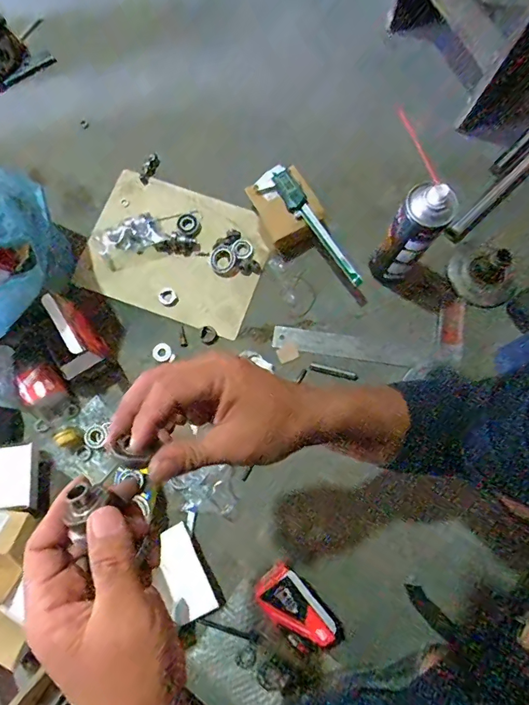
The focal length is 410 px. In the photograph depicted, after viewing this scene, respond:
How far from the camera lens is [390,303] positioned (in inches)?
25.64

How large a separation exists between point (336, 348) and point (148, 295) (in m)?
0.318

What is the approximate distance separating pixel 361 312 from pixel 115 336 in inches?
15.62

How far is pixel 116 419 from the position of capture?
27.1 centimetres

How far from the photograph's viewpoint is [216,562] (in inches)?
23.35

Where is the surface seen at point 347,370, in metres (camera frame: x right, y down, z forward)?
(0.130, 0.029, 0.649)

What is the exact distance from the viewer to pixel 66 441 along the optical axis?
1.997ft

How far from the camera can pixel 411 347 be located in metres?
0.646

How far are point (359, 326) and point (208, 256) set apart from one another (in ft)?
0.897

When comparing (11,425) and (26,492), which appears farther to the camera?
(11,425)

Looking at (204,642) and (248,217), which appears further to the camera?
(248,217)

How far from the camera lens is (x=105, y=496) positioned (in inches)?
9.82

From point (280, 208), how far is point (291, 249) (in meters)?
0.067

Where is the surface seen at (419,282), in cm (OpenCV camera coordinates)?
(25.0, -11.3, 66.7)

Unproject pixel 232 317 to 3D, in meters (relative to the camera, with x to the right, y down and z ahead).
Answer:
(-0.052, -0.057, 0.674)

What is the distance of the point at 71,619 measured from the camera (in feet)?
0.738

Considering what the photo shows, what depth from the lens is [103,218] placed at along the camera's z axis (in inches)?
27.45

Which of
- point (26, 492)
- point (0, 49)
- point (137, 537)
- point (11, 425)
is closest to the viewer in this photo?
point (137, 537)

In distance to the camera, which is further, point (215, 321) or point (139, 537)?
point (215, 321)

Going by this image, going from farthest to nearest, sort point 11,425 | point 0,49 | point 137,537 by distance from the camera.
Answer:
point 0,49 > point 11,425 > point 137,537

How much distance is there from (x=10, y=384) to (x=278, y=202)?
495 millimetres

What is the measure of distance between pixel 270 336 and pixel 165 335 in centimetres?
17.2

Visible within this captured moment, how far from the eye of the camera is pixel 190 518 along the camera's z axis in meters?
0.599
